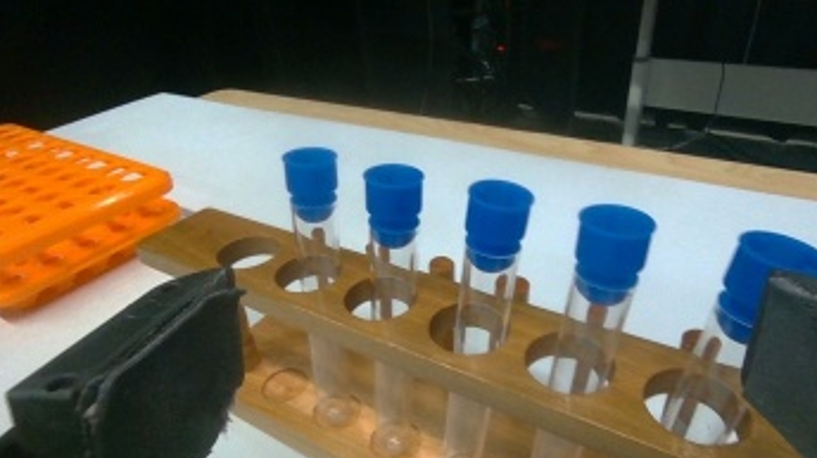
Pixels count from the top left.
Query: is the end test tube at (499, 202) left or right of the orange rack at (48, 205) in this picture?
Result: Right
Query: If the robot picked up the orange rack at (48, 205) and carried it to the end test tube, would that object end up farther from the camera or closer to it than where it started?
Result: Closer
Query: Compared to the blue cap at (393, 179), is the orange rack at (48, 205) more to the left or to the right in this photo?
Result: Left
Query: Is the blue cap at (393, 179) thinner than 0.03m across?
Result: Yes
Query: To reach the orange rack at (48, 205), which is stationary, would the blue cap at (393, 179) move closer to the camera or farther from the camera?
Result: Farther
